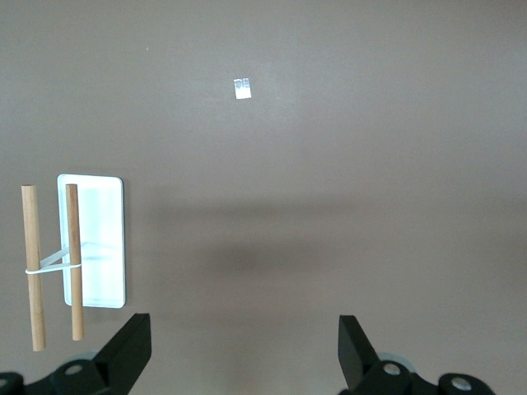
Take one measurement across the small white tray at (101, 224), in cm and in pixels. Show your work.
Actual size ≈ 24.2 cm
Edges: (90, 175), (93, 306)
Apparent size = √((93 - 90)² + (306 - 175)²) = 131 px
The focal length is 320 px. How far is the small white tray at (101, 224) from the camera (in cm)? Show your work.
Distance = focal length × actual size / apparent size = 320 × 24.2 / 131 = 59.1 cm
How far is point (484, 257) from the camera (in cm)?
58.7
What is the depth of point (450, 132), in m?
0.544
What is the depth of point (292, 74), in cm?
52.2
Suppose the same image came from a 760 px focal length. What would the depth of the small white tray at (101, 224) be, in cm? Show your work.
Distance = focal length × actual size / apparent size = 760 × 24.2 / 131 = 140.4 cm
